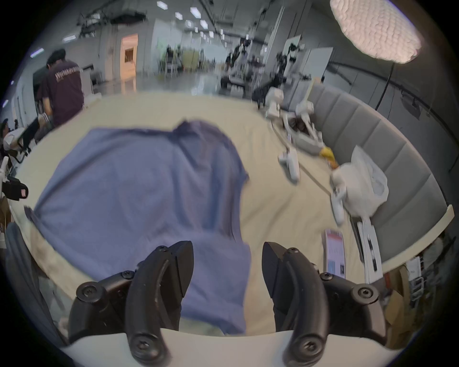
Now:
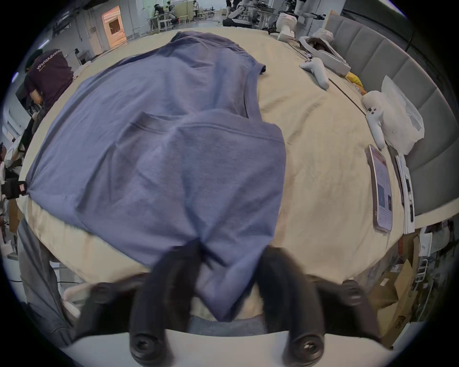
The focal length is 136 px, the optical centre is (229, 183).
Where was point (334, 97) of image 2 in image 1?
[301, 189]
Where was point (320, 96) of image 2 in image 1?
[289, 194]
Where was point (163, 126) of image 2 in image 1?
[178, 234]
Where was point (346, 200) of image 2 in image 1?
hidden
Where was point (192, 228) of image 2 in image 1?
[199, 298]
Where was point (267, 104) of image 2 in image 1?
[246, 217]
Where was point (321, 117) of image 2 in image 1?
[285, 218]
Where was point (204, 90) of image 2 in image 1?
[204, 204]
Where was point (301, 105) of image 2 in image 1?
[271, 212]
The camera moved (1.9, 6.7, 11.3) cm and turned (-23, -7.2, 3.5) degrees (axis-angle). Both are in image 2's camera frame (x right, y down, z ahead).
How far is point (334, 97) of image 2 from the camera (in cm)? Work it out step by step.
Same point in image 1: (301, 189)
Lens distortion: too large to triangulate
Depth by eye ≈ 21.4 cm
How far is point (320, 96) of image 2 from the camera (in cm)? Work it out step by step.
Same point in image 1: (289, 194)
Lens distortion: too large to triangulate
Depth by eye ≈ 20.2 cm
